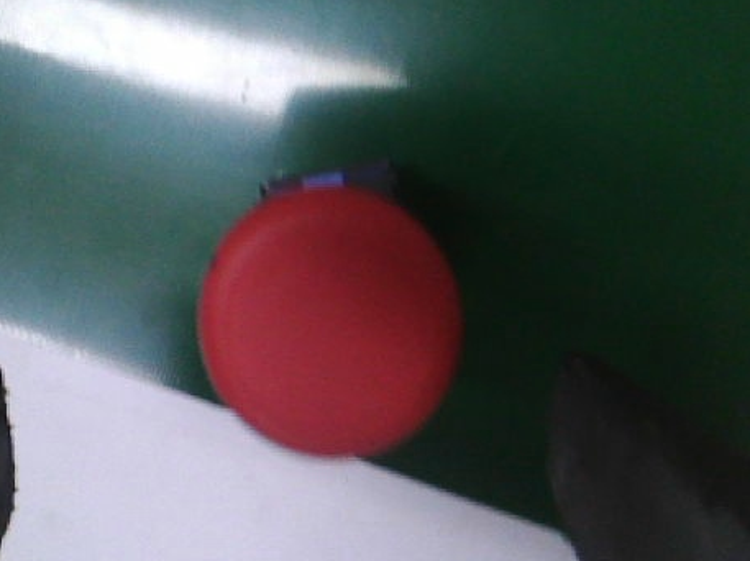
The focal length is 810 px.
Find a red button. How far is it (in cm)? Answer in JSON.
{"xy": [332, 309], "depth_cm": 12.1}
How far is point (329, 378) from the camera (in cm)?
12.1
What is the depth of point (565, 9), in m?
0.180
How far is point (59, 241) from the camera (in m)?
0.197
